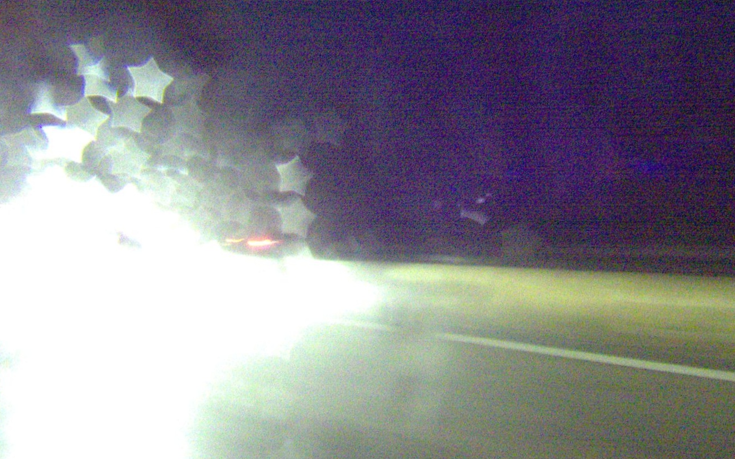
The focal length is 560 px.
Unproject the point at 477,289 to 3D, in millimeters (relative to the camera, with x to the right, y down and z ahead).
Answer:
(1468, 784, 7755)

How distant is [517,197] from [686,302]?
57.0m

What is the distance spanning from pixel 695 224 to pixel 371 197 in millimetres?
33115

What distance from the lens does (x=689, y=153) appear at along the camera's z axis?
43.4m

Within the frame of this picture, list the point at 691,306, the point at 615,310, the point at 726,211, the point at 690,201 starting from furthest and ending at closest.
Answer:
the point at 690,201 → the point at 726,211 → the point at 615,310 → the point at 691,306

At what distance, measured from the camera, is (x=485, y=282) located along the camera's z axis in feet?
25.4

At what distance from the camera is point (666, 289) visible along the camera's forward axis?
6492 millimetres

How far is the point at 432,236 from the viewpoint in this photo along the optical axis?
204ft

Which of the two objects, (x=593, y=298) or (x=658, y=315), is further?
(x=593, y=298)

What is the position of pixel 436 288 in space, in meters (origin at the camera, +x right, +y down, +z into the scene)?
(0.97, 0.81, 8.12)

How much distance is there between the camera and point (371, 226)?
67004mm

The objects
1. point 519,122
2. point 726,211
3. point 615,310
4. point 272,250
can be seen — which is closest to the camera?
point 615,310

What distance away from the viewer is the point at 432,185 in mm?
62426

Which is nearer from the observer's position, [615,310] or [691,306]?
[691,306]

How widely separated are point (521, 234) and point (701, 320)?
185ft

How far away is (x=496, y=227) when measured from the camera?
57.7 meters

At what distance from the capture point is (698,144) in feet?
140

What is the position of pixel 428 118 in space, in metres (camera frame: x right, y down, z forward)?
(6.60, -11.85, 62.28)

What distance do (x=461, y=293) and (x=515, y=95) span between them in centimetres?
5762

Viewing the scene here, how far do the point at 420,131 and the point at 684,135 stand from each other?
2585 centimetres

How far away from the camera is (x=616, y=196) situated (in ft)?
126

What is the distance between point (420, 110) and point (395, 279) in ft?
183

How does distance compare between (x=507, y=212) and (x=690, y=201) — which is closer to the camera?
(x=690, y=201)
